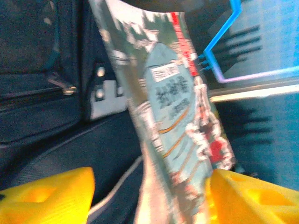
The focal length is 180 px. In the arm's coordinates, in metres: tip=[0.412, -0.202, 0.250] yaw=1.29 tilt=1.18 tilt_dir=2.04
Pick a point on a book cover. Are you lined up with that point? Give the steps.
Book cover: at (177, 107)
Going straight down, the gripper lands at: (15, 165)
Error right in the picture ≈ 0.090 m
Error up in the picture ≈ 0.058 m
Picture right, in the arm's axes = (cos(yaw), sin(yaw)) = (cos(1.29), sin(1.29)) = (0.277, 0.961)
Picture up, in the arm's axes = (-sin(yaw), cos(yaw)) = (-0.961, 0.277)
Move = error right × picture right + error up × picture up = 0.090 × (0.277, 0.961) + 0.058 × (-0.961, 0.277) = (-0.031, 0.103) m
New position = tip + move = (0.412, -0.202) + (-0.031, 0.103) = (0.381, -0.099) m
Length of the move = √((-0.031)² + 0.103²) = 0.108 m
Lined up (within 0.02 m)? 0.108 ≥ 0.02, so no
